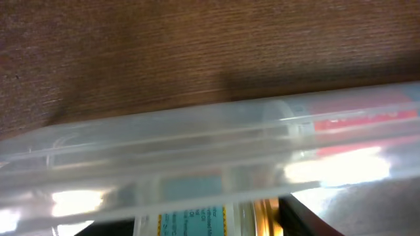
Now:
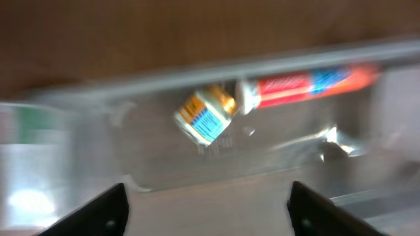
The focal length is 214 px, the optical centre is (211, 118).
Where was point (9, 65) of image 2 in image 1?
out of view
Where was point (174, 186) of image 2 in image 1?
out of view
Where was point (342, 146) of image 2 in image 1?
out of view
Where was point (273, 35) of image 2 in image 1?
[338, 15]
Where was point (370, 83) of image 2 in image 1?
out of view
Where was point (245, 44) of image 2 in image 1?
[283, 32]
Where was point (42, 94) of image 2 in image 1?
out of view
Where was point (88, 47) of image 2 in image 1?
out of view
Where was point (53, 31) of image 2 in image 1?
out of view
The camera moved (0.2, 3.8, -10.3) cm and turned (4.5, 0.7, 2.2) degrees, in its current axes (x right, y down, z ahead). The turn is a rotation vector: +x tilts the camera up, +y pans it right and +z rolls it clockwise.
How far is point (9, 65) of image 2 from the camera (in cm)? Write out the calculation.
In image 1: out of view, so can't triangulate
Depth: about 21.1 cm
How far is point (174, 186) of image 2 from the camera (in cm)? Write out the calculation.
In image 1: out of view, so can't triangulate
Depth: about 24.5 cm
